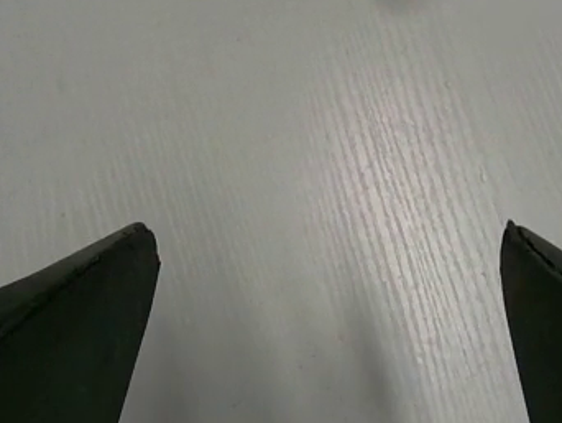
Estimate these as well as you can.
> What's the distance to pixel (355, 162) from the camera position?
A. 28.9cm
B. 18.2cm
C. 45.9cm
A. 28.9cm
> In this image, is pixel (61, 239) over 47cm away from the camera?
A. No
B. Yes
A. No
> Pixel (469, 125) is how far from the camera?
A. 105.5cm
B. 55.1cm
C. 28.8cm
C. 28.8cm
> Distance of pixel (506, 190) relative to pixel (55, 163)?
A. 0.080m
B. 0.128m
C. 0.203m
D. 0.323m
C. 0.203m
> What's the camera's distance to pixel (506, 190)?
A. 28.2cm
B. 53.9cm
A. 28.2cm
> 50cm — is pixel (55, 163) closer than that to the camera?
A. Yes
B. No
A. Yes
